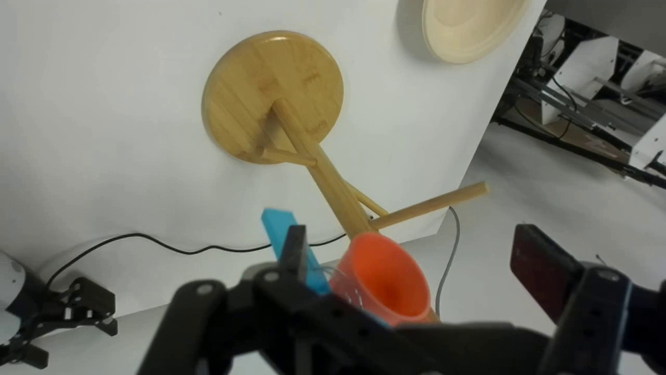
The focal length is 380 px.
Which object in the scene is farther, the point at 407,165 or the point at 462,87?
the point at 407,165

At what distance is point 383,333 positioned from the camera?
0.084m

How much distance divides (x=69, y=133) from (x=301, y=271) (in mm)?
345

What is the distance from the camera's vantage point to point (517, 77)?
1007mm

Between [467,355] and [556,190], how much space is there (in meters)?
1.211

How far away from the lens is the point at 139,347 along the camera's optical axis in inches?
21.58

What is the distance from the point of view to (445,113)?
0.577 metres

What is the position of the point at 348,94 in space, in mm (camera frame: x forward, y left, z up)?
(475, -17, 118)

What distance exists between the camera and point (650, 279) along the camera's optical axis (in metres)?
0.904

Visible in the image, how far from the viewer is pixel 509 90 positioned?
103.8 centimetres

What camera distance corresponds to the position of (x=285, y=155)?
0.302 metres

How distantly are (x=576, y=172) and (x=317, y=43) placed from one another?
114.9cm

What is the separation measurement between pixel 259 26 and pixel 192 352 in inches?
13.93

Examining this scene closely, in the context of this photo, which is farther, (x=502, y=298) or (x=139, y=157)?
(x=502, y=298)

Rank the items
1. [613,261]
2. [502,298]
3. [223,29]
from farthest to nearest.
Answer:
[613,261], [502,298], [223,29]

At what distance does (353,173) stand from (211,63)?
0.876 feet

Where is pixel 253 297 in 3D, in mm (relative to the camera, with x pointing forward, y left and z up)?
(112, 24, -32)

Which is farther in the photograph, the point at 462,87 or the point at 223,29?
the point at 462,87

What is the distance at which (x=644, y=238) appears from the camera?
102.8cm

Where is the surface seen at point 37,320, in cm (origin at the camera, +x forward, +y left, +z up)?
(42.0, 32.7, -14.4)

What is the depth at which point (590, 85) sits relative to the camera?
1.277m

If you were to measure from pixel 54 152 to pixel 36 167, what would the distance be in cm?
2.3

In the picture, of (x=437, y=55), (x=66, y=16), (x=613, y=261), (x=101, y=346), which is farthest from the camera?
(x=613, y=261)
